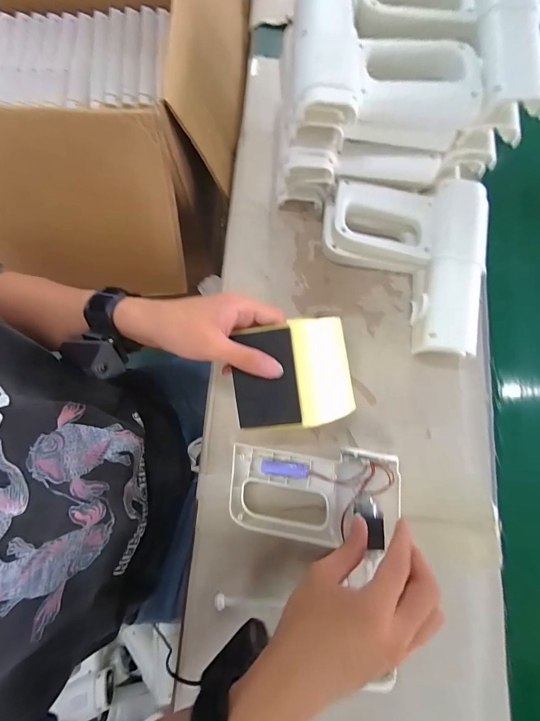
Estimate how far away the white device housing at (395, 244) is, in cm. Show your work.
Opposite edges: (446, 181), (444, 354)
True size ≈ 20.9 cm
Size in the image = sqrt((446 - 444)^2 + (354 - 181)^2) = 173 px
Focal length ≈ 320 px
Depth = focal length * true size / size in the image = 320 * 20.9 / 173 = 38.7 cm
